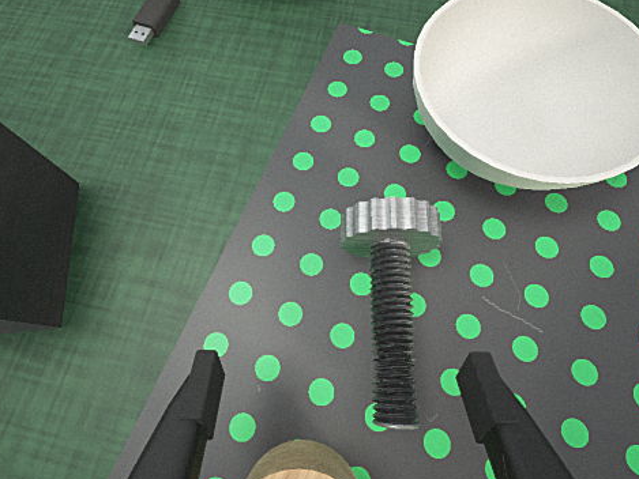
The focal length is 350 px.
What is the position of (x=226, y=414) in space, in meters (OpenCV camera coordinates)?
(-0.046, 0.085, 0.167)

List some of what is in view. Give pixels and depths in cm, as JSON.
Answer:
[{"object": "bolt", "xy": [391, 291], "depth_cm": 15.8}, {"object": "USB stick", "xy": [154, 14], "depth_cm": 24.0}, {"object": "bowl", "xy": [540, 86], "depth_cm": 22.9}]

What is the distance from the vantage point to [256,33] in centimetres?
25.0

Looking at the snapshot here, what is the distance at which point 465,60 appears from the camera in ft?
0.745

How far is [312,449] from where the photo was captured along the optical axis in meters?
0.147

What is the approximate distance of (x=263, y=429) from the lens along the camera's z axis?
16.5 cm

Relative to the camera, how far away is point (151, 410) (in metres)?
0.167

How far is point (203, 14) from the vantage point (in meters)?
0.255

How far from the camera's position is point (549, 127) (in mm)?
222

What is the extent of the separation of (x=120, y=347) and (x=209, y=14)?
23.4cm

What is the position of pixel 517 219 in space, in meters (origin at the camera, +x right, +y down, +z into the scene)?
(0.112, -0.011, 0.206)

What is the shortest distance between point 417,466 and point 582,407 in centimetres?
8.5

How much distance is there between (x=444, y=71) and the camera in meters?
0.223

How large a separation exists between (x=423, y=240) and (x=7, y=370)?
218 mm

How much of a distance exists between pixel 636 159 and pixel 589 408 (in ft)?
0.392
